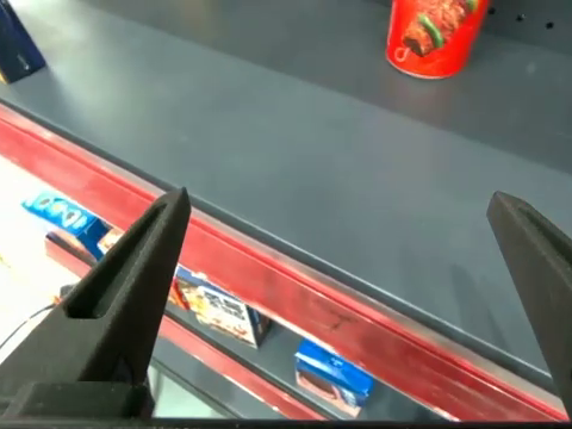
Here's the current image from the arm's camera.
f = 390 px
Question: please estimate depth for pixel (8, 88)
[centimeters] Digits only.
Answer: 32.4

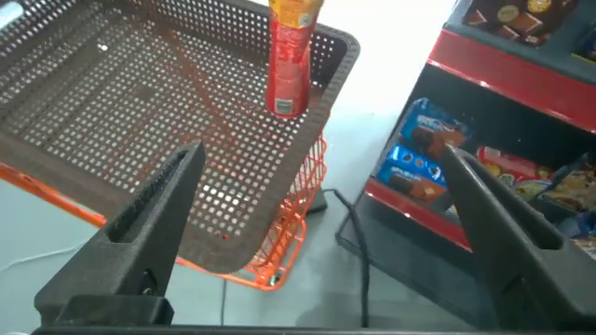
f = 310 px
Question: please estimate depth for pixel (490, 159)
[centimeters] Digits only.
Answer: 64.8

